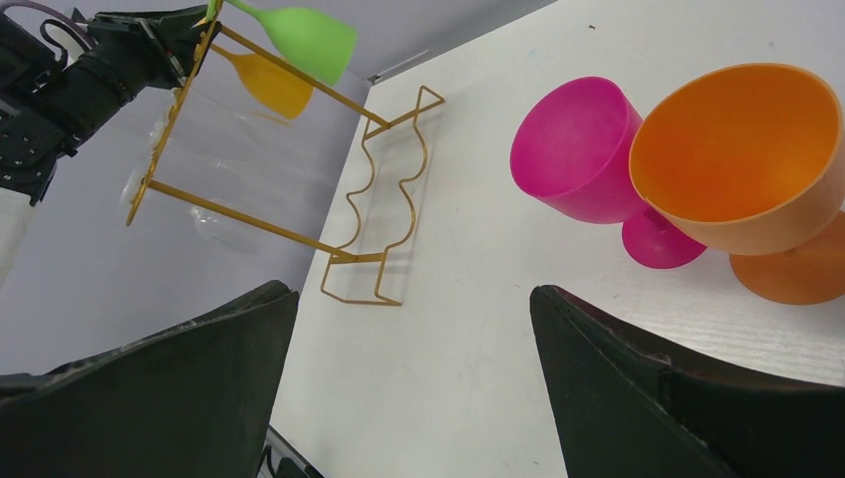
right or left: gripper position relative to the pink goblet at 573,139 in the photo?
left

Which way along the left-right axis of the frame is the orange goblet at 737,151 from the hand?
right

